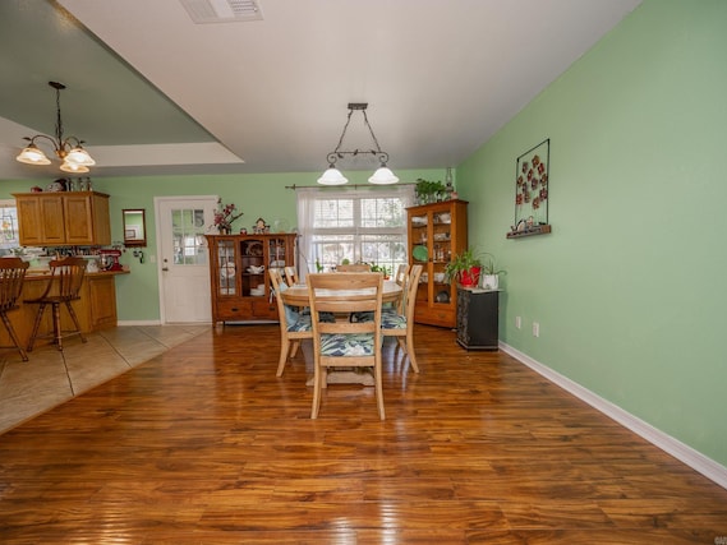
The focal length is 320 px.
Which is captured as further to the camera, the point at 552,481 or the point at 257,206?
the point at 257,206

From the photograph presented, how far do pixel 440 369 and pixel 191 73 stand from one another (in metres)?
3.08

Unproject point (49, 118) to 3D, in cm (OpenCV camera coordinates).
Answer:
(-347, -170, 331)

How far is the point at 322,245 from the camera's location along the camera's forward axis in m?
5.16

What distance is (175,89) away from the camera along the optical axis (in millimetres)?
2447

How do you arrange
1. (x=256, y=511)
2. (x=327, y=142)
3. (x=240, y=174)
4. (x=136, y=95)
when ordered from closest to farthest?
(x=256, y=511), (x=136, y=95), (x=327, y=142), (x=240, y=174)

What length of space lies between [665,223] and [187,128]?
174 inches

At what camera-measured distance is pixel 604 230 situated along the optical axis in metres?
2.12

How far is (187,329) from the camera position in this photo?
4626 millimetres

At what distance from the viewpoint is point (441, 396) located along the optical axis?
7.71 ft

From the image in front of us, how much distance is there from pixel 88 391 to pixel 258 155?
10.2 ft

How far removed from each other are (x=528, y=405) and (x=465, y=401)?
41 cm

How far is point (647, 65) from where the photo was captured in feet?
5.95

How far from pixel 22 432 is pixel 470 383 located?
3031 millimetres

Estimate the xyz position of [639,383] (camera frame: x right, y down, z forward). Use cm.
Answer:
(156, 63, 191)

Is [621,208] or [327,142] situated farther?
[327,142]

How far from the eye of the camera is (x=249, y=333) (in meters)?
4.32

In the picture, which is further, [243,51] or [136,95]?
[136,95]

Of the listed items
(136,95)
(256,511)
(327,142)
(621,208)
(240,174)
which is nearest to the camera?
(256,511)

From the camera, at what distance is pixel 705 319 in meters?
1.56

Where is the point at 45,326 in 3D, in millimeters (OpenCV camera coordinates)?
(-4109, 693, 3877)

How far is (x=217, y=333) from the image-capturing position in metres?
4.38

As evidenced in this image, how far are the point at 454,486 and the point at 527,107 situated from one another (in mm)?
3108
